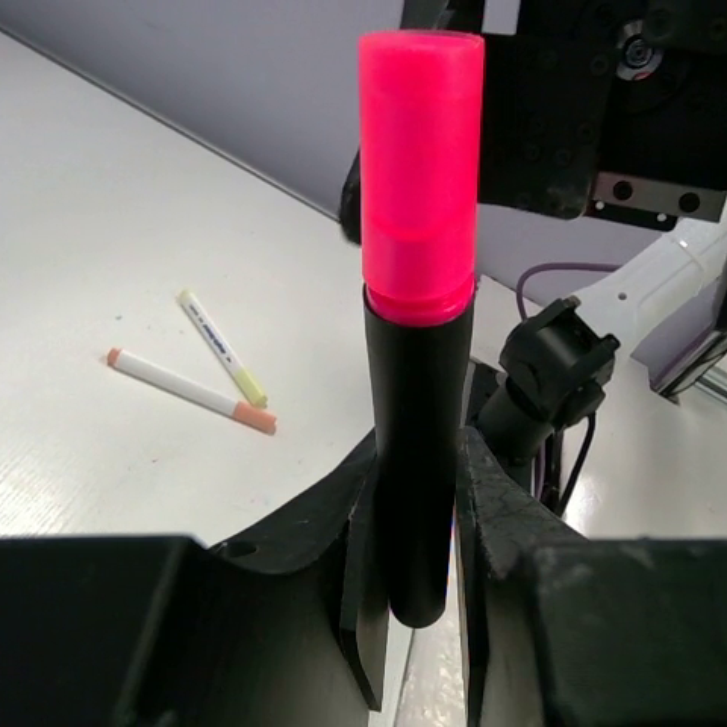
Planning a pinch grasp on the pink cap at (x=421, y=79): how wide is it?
Somewhere near 0.015 meters.
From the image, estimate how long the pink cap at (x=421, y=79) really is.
Looks like 0.037 meters.
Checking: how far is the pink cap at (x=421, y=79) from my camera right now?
The camera is 0.068 meters from the pink cap at (x=421, y=79).
